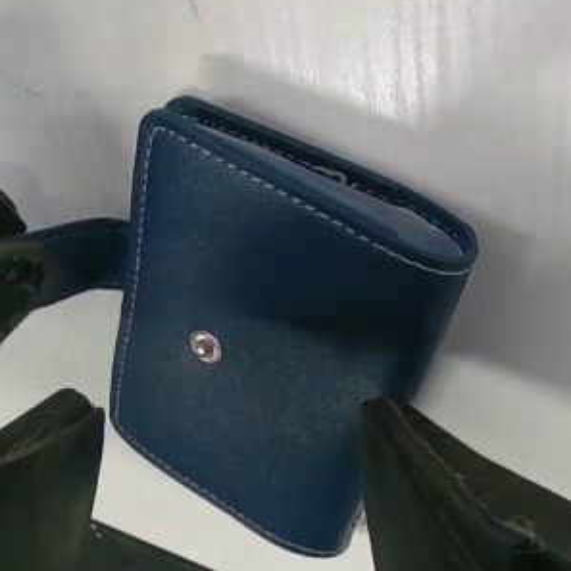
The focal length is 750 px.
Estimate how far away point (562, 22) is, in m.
0.119
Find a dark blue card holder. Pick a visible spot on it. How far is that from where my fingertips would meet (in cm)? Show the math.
Where the fingertips would meet: pixel (229, 407), depth ≈ 14.9 cm
Dark blue card holder: pixel (293, 281), depth ≈ 15.2 cm
Ahead = object depth − fingertip depth = 15.2 − 14.9 = 0.3 cm
Right of the fingertips ≈ 1.3 cm
Down from the fingertips ≈ -2.5 cm
Straight-line distance = √(ahead² + right² + down²) = √(0.3² + 1.3² + (-2.5)²) = 2.8 cm
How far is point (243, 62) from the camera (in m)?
0.155
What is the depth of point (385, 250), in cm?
13.7
